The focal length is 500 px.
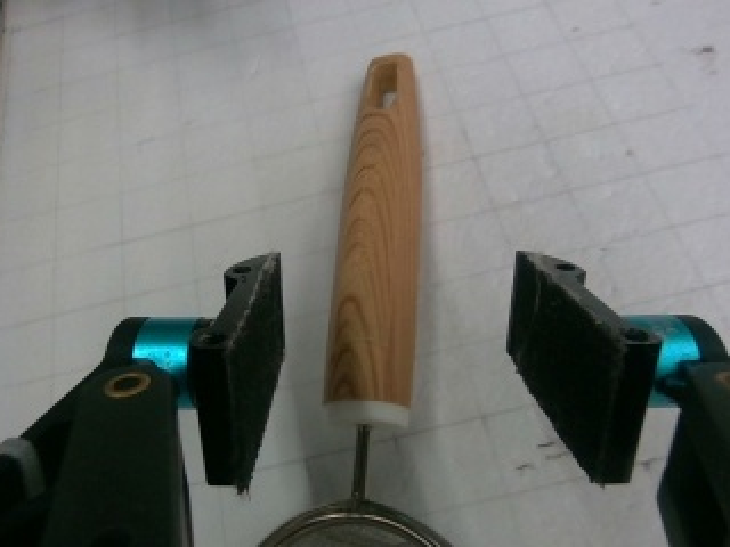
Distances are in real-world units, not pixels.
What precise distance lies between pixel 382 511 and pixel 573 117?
13.5 cm

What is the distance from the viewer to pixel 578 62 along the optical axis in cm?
17.4

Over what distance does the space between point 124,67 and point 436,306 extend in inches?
6.15

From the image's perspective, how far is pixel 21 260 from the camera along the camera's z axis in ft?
0.528

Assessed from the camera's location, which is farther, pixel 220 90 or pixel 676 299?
pixel 220 90

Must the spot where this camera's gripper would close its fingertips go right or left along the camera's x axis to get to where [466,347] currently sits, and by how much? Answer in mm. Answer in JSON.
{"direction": "right", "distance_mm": 23}

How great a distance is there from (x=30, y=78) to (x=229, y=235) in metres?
0.120

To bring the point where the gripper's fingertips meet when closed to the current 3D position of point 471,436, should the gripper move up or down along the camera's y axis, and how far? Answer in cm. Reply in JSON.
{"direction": "down", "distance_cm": 3.4}

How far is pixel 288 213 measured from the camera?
16.0 centimetres

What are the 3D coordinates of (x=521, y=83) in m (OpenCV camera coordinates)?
(0.054, -0.066, 0.173)

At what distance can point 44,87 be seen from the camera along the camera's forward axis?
0.630ft

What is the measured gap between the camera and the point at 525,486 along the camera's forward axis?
0.404 ft

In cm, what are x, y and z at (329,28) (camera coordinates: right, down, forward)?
(-1.4, -9.5, 19.1)

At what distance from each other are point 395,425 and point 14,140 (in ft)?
0.587

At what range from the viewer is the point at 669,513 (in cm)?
6.9

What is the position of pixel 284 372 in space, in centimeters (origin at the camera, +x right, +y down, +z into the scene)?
(-2.3, 2.8, 13.9)

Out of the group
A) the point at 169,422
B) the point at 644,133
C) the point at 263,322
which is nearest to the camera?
the point at 169,422

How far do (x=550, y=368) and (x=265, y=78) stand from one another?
0.490ft

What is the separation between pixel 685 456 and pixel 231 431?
6.1 cm

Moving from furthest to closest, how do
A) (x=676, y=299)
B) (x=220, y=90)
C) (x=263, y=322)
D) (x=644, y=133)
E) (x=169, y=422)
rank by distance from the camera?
(x=220, y=90) → (x=644, y=133) → (x=676, y=299) → (x=263, y=322) → (x=169, y=422)

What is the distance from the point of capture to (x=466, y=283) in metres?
0.145

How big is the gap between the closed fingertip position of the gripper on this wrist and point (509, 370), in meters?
0.044

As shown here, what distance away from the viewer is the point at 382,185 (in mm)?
138

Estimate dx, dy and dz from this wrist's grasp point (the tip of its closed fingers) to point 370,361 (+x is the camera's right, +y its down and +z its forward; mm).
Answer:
(-4, 12, 1)

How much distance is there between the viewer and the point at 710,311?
0.137m

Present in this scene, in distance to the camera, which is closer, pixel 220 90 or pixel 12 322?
pixel 12 322
